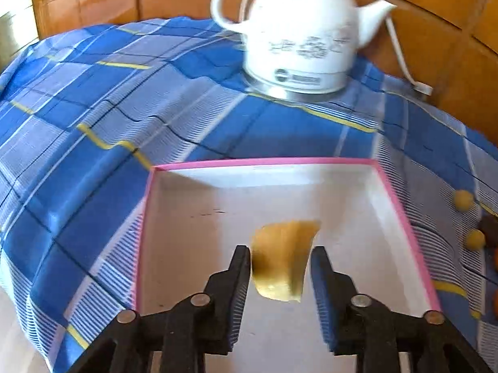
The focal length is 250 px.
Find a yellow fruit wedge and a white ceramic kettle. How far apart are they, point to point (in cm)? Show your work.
Yellow fruit wedge: at (280, 248), depth: about 11.6 cm
White ceramic kettle: at (304, 31), depth: about 23.1 cm
Gap in the image plane: about 20.1 cm
Depth gap = 23.1 - 11.6 = 11.5 cm
Total distance = sqrt(gap in the image plane^2 + depth gap^2) = sqrt(20.1^2 + 11.5^2) = 23.2 cm
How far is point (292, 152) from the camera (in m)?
0.238
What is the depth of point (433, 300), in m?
0.134
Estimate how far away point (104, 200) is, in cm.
16.4
